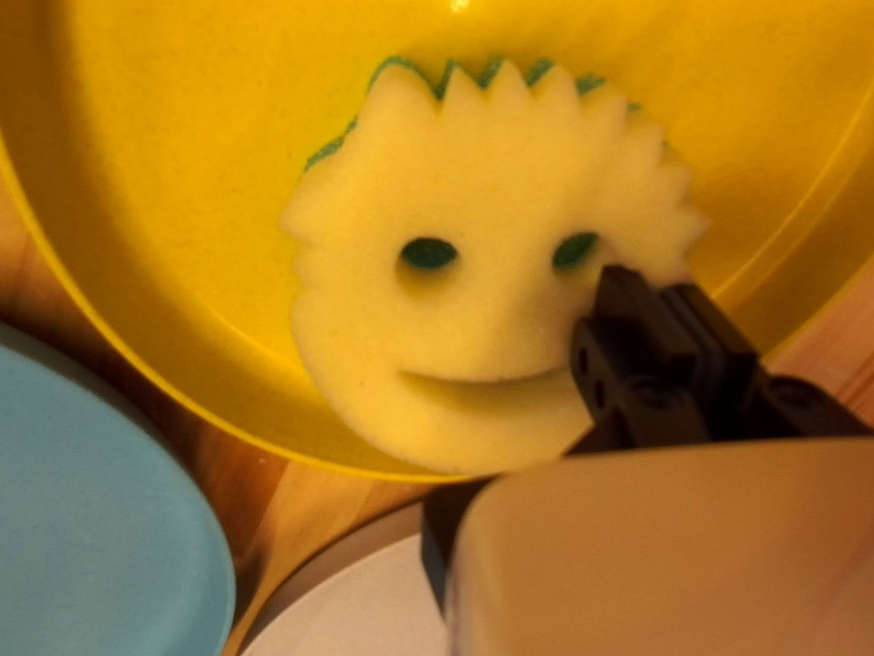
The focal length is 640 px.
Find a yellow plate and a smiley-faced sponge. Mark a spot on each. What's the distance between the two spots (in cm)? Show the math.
Yellow plate: pixel (156, 231), depth ≈ 17.1 cm
Smiley-faced sponge: pixel (435, 323), depth ≈ 15.1 cm
Difference across the image ≈ 7.6 cm
Depth difference = 17.1 - 15.1 = 2.0 cm
Total distance = sqrt(difference across the image^2 + depth difference^2) = sqrt(7.6^2 + 2.0^2) = 7.9 cm
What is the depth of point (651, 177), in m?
0.141
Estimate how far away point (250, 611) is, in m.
0.272
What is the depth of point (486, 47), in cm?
16.3
